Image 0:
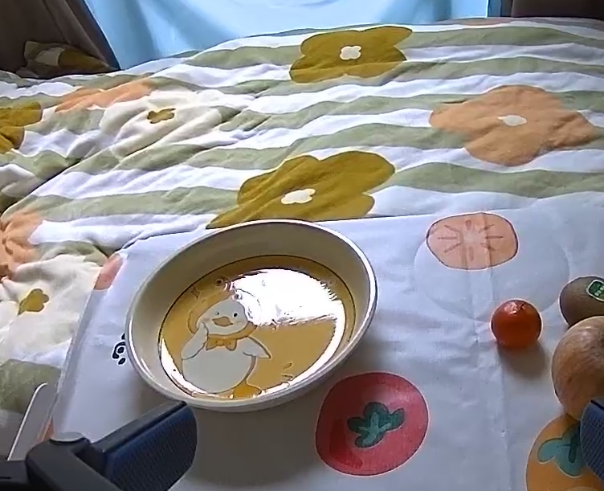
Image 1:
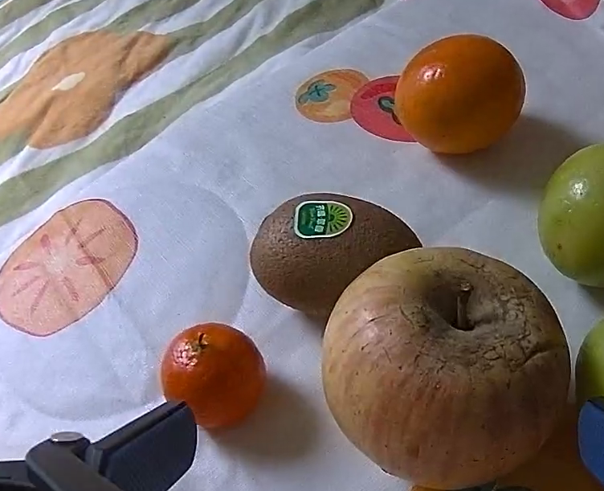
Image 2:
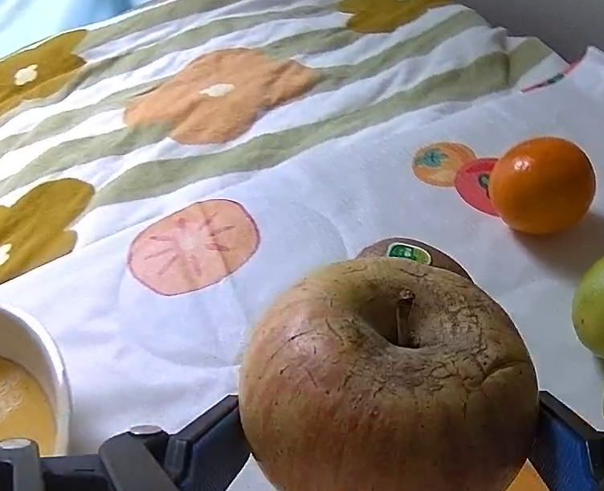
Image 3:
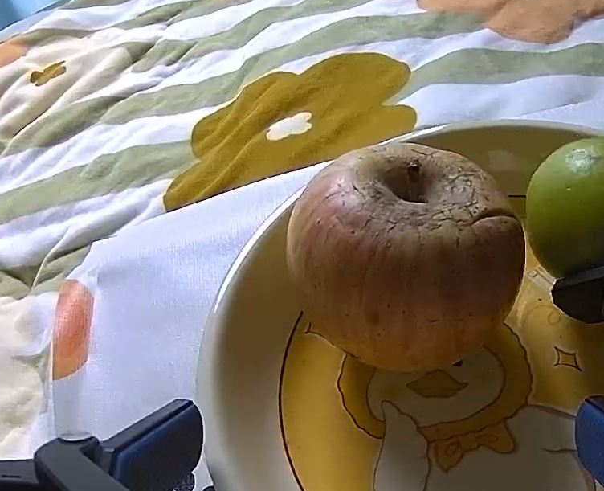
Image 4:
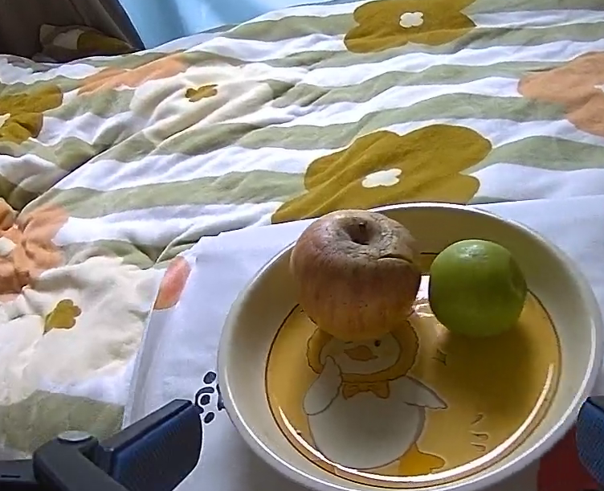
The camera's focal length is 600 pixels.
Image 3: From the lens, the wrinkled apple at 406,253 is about 155 millimeters away.
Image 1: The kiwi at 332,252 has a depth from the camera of 210 millimeters.
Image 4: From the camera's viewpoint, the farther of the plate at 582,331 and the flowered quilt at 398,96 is the flowered quilt.
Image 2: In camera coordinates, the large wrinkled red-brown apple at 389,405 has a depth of 113 millimeters.
